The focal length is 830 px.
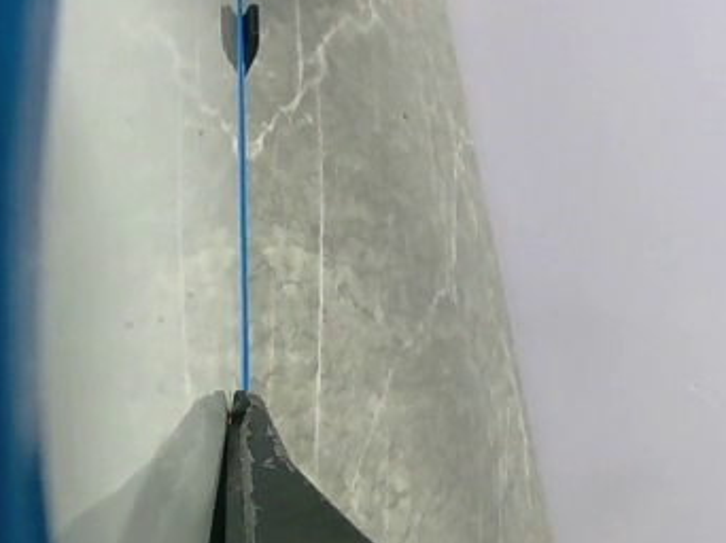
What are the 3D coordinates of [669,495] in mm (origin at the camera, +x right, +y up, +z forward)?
(259, -192, 738)

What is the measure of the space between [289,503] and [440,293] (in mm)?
475

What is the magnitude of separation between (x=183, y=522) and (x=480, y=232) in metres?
0.658

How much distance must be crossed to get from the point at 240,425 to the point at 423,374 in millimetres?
371

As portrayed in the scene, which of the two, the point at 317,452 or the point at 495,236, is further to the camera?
the point at 495,236

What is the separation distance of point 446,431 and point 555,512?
1.020 ft

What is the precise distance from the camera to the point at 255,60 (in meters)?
0.363

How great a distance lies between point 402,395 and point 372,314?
48 millimetres

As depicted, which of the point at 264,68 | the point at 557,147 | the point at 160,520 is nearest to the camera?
the point at 160,520

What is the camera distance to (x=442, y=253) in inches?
23.43

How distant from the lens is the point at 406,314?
0.482 metres

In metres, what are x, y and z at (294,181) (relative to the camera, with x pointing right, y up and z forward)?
(-0.032, 0.040, 0.373)

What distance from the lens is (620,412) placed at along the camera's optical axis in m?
0.761

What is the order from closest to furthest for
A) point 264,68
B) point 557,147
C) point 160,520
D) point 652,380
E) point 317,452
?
point 160,520, point 317,452, point 264,68, point 652,380, point 557,147

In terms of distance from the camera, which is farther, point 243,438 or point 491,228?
point 491,228

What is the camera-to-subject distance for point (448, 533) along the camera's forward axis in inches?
18.38

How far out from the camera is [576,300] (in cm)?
78.7

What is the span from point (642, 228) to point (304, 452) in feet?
1.766

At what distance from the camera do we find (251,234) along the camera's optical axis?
1.046 feet

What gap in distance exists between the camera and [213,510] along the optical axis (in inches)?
3.66

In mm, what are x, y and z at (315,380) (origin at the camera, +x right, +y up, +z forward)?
(-20, -45, 345)

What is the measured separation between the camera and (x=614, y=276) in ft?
2.555

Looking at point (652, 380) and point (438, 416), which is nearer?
point (438, 416)
